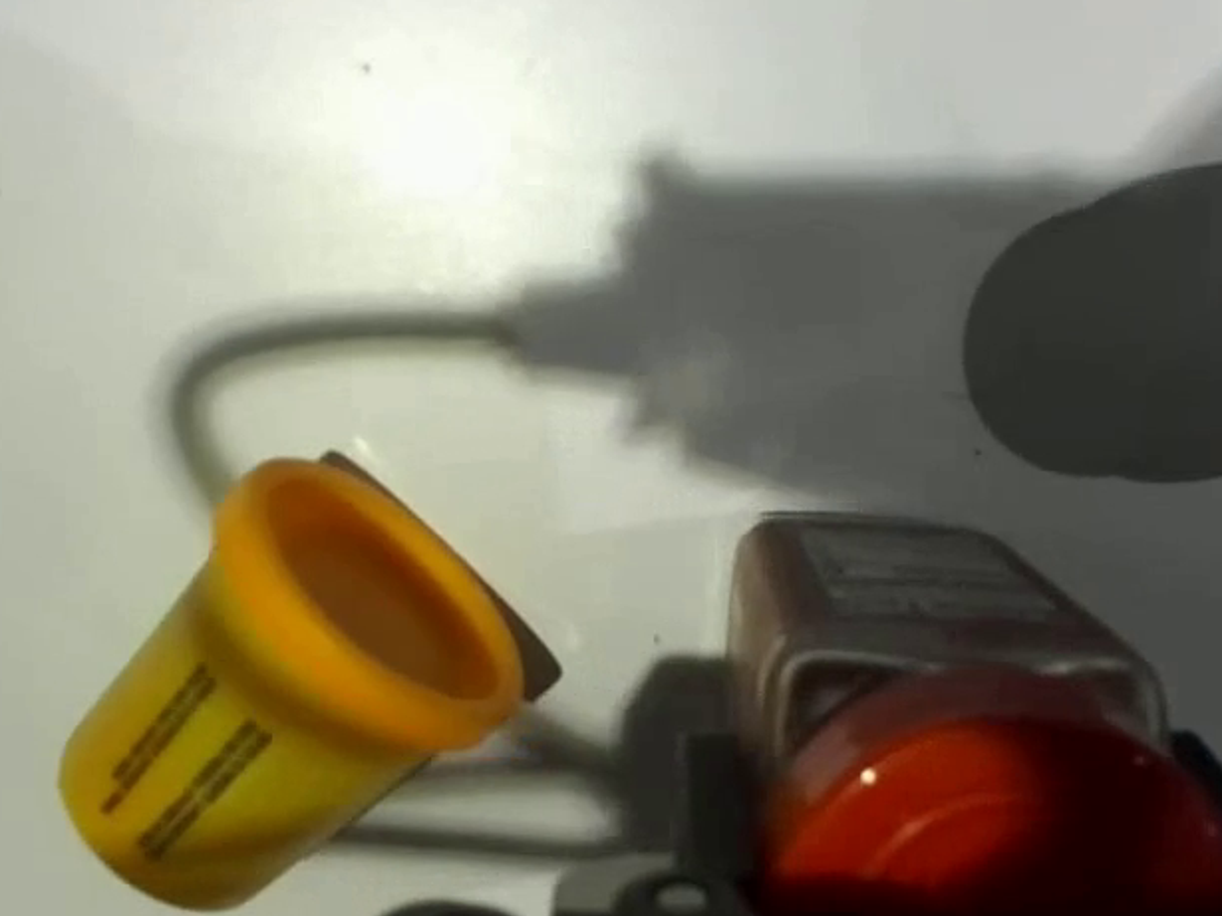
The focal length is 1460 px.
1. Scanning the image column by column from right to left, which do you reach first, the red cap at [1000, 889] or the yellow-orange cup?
the red cap
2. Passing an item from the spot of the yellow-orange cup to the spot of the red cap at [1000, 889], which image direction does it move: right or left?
right
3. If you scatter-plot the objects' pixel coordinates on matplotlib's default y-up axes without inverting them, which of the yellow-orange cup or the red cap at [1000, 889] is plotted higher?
the red cap
